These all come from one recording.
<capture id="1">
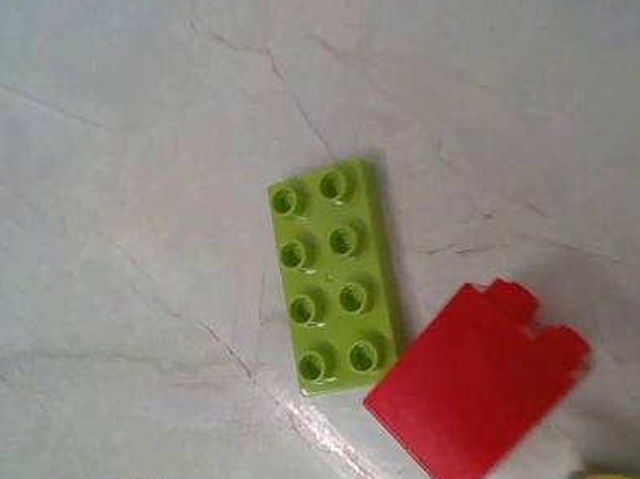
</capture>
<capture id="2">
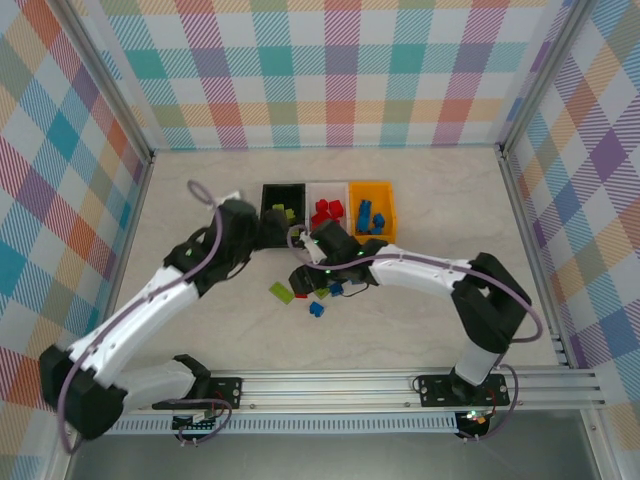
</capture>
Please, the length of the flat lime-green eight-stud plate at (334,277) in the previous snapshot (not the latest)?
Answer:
62 millimetres
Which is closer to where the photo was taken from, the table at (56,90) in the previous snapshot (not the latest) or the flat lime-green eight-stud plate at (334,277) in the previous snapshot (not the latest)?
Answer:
The flat lime-green eight-stud plate
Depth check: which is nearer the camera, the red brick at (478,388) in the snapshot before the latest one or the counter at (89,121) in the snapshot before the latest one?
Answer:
The red brick
